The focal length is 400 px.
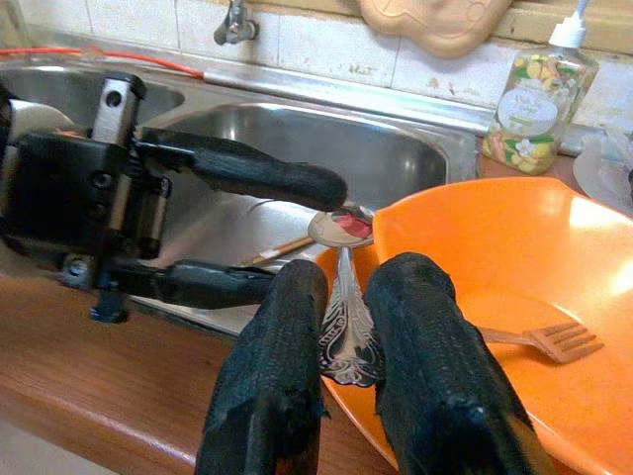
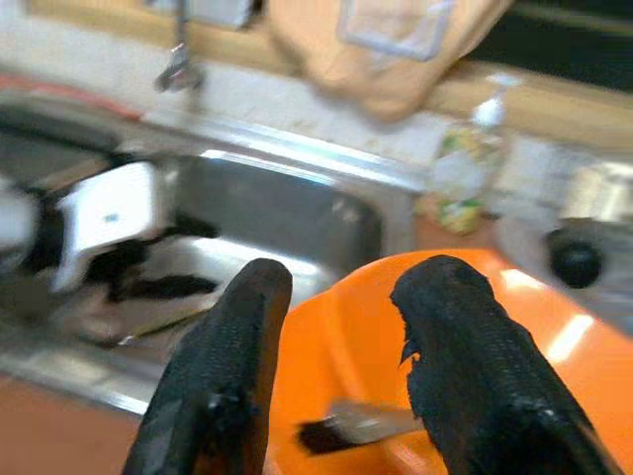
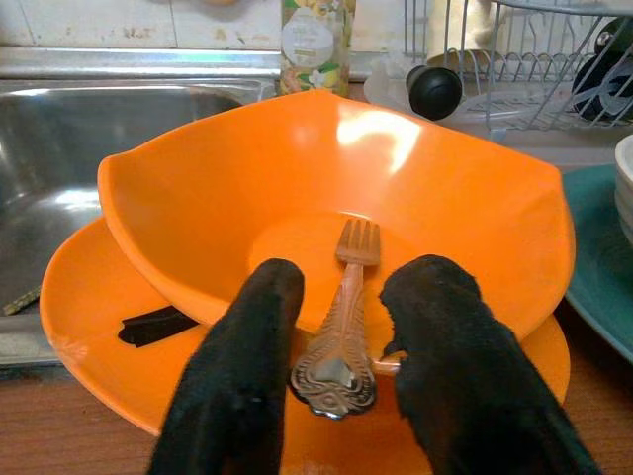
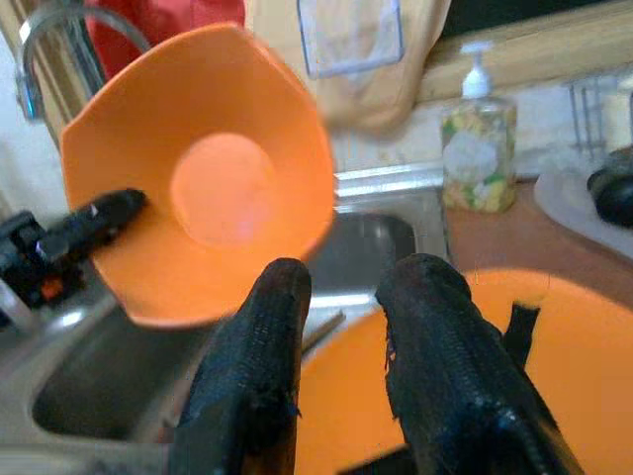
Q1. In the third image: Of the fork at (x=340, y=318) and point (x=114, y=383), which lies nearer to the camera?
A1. fork at (x=340, y=318)

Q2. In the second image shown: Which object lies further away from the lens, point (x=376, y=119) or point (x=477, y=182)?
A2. point (x=376, y=119)

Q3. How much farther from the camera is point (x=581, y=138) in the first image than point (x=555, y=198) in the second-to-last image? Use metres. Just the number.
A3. 0.342

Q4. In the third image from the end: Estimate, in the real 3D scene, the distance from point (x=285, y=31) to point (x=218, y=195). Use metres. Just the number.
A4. 0.256

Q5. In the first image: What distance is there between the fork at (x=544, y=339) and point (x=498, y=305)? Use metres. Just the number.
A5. 0.034

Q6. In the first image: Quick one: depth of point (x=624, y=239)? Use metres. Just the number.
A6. 0.241

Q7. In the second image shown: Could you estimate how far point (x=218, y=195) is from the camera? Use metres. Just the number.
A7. 0.593

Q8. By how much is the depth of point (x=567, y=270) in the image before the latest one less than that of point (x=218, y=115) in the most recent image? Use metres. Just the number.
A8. 0.152

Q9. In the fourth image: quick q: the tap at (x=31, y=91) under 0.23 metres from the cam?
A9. No

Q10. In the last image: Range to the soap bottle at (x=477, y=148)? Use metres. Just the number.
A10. 0.441

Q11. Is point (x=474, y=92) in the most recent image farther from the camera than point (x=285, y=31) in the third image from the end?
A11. No

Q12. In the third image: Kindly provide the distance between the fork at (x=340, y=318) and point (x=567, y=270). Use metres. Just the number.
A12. 0.085

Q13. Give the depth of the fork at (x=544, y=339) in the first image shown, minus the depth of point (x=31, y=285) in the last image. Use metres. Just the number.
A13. -0.044

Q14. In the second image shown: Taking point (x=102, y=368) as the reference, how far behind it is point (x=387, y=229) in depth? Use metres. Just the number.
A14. 0.242

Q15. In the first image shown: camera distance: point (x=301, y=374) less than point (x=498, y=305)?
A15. Yes

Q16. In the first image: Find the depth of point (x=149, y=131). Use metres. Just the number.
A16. 0.158

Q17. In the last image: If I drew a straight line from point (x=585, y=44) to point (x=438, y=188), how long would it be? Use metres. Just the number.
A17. 0.246

